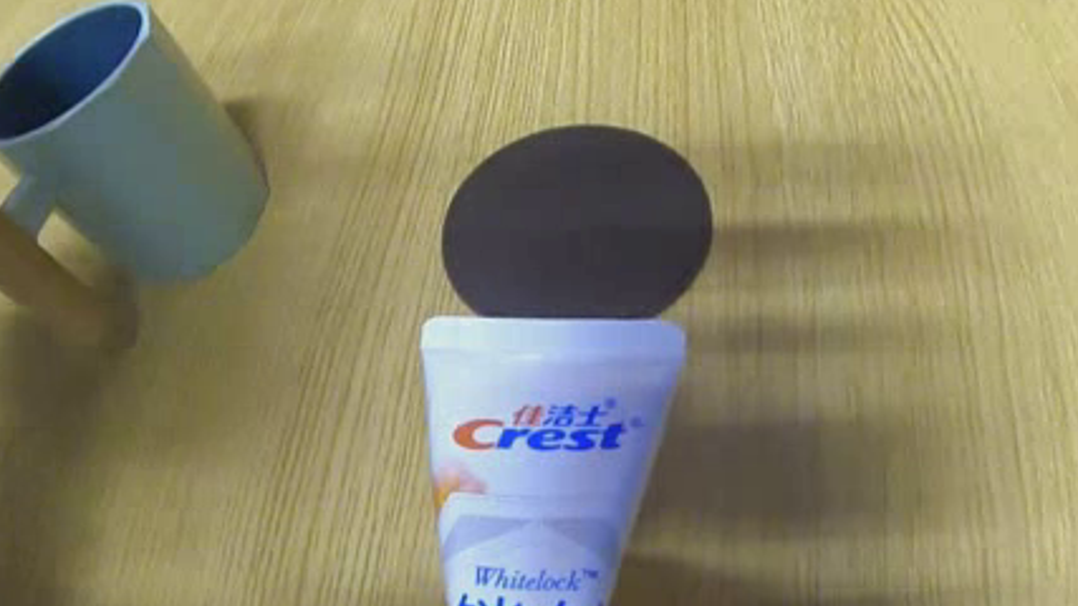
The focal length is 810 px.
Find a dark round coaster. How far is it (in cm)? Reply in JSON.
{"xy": [584, 205], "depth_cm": 23.5}
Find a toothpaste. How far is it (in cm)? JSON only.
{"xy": [551, 382], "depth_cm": 13.0}
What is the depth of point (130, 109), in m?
0.198
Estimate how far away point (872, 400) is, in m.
0.187
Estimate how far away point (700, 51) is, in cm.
26.3
